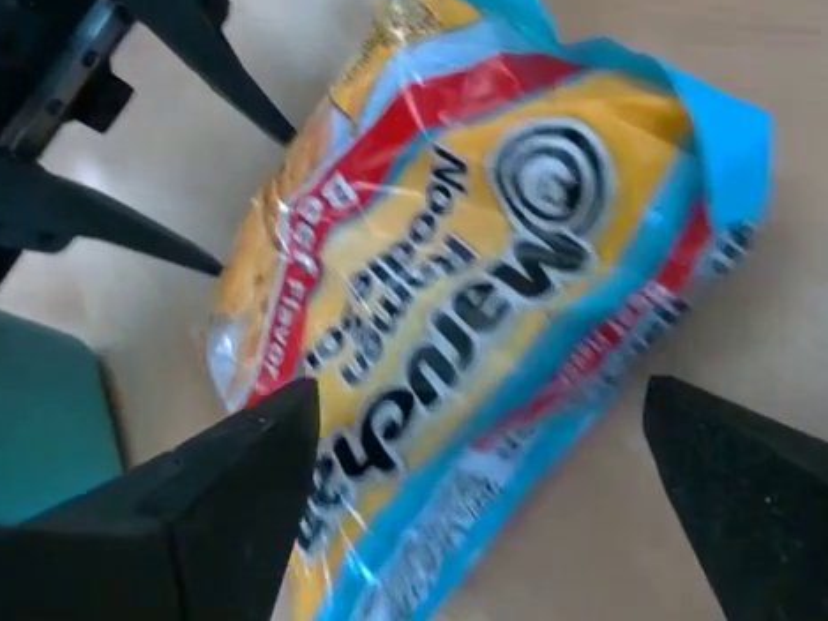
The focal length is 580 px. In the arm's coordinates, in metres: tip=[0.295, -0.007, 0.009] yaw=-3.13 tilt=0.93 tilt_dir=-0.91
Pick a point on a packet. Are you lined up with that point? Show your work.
Packet: at (475, 286)
Going straight down, the gripper lands at: (492, 400)
Gap right in the picture ~ 0.002 m
Gap up in the picture ~ 0.020 m
Picture right, in the arm's axes = (cos(yaw), sin(yaw)) = (cos(-3.13), sin(-3.13)) = (-1.000, -0.012)
Picture up, in the arm's axes = (-sin(yaw), cos(yaw)) = (0.012, -1.000)
Move = gap right * picture right + gap up * picture up = 0.002 * (-1.000, -0.012) + 0.020 * (0.012, -1.000) = (-0.002, -0.020) m
Target = tip + move = (0.295, -0.007) + (-0.002, -0.020) = (0.293, -0.027) m
Distance to move = sqrt((-0.002)**2 + (-0.020)**2) = 0.02010 m
Lined up (within 0.02 m)? 0.02010 >= 0.02, so no
